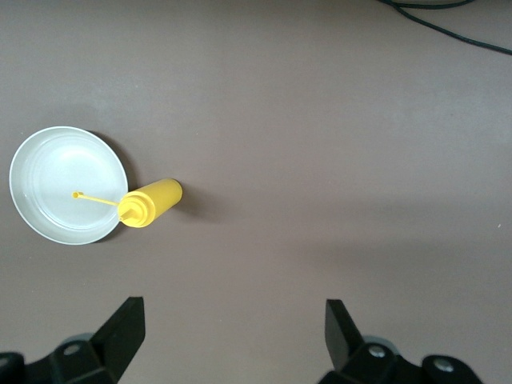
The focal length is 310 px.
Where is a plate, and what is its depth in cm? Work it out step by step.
Location: (62, 160)
Endpoints: (52, 240), (82, 129)
Apparent size = sqrt((82 - 52)^2 + (240 - 129)^2) = 115 px
Actual size: about 19.8 cm
Distance = focal length * actual size / apparent size = 310 * 19.8 / 115 = 53.4 cm
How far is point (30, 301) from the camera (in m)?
0.572
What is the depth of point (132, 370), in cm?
59.0
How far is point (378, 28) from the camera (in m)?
0.478
